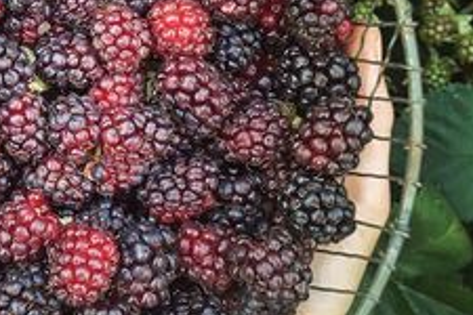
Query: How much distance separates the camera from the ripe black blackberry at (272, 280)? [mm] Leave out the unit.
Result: 547
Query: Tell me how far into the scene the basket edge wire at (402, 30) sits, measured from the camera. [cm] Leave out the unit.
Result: 58
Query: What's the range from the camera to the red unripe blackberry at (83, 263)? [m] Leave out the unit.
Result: 0.55
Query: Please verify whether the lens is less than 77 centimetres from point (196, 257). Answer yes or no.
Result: Yes
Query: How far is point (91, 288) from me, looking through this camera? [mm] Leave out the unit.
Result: 547
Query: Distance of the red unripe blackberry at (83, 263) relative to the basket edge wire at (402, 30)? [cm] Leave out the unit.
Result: 13
